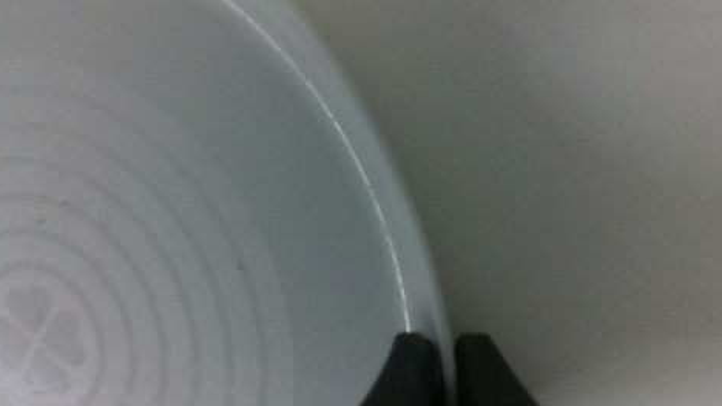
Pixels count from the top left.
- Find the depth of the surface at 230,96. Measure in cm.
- Around 12.6cm
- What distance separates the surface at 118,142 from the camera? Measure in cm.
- Around 13.4cm
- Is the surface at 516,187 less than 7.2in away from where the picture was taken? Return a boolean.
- True
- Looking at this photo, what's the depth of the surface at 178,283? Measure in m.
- Around 0.134m
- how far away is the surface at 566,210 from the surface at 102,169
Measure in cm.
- Around 8.6cm
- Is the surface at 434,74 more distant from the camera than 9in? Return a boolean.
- False
